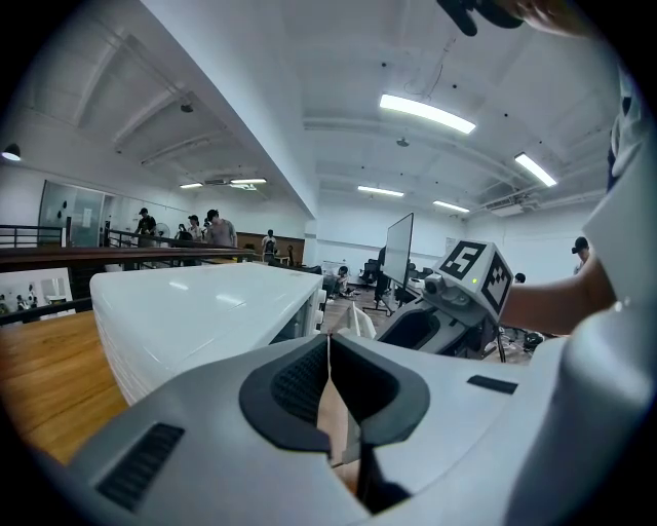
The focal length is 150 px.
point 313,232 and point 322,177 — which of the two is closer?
point 322,177

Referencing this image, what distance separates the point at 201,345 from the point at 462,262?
25.8cm

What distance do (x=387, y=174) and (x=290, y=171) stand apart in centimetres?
286.6

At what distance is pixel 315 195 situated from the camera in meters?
4.397

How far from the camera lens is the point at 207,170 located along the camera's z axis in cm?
380.7

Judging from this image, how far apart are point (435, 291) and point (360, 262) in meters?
4.872

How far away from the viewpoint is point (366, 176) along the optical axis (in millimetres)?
4057

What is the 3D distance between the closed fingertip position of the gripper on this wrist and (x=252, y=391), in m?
0.075

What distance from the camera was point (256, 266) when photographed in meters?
0.424

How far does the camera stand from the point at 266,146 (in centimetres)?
147.1

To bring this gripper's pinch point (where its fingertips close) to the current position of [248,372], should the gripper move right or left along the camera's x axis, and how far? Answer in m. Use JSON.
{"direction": "left", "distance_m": 0.041}

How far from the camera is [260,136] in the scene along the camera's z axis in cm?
130.7

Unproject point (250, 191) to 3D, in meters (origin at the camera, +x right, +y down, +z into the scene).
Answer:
(-2.643, -2.423, 4.904)

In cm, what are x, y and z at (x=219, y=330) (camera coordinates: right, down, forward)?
(-8.1, 5.3, 9.8)

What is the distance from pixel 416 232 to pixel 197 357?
5.756m

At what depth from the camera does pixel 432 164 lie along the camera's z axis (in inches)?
115.52

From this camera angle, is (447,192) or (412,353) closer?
(412,353)

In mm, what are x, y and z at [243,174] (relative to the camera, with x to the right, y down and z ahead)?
(-2569, -2697, 4161)

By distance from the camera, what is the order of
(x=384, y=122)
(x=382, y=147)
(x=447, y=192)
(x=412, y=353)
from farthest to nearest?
1. (x=447, y=192)
2. (x=382, y=147)
3. (x=384, y=122)
4. (x=412, y=353)

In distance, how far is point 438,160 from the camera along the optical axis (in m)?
2.717

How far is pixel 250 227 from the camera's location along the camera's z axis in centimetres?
509.8

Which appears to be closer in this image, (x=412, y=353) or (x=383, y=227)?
(x=412, y=353)

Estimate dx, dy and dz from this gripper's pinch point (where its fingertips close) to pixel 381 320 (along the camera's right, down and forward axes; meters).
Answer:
(1.003, 1.042, 2.532)

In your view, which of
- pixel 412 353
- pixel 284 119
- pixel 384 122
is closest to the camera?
pixel 412 353

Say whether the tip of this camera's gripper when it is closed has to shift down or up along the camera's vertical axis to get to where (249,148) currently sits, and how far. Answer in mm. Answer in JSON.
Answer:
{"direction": "up", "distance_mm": 1311}

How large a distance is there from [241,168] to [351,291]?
4848 millimetres

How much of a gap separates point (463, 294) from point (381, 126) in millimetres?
3314
